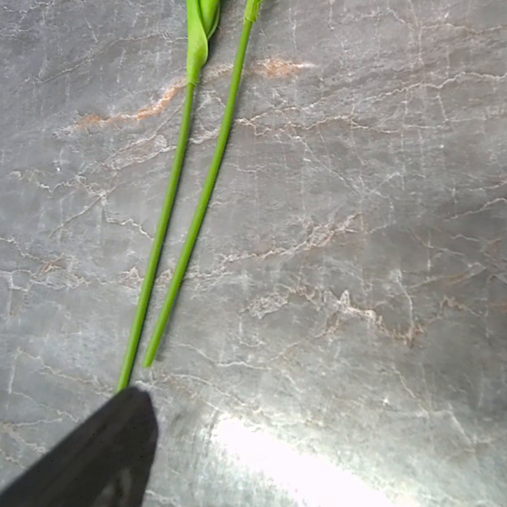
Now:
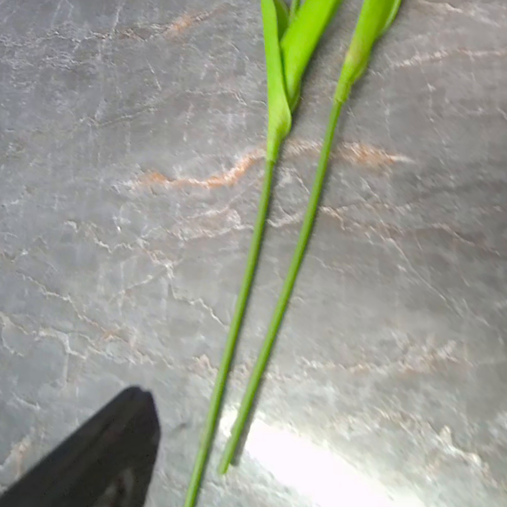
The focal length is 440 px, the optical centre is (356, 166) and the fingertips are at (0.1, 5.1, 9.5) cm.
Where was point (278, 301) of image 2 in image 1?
[198, 207]
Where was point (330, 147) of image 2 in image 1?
[242, 64]
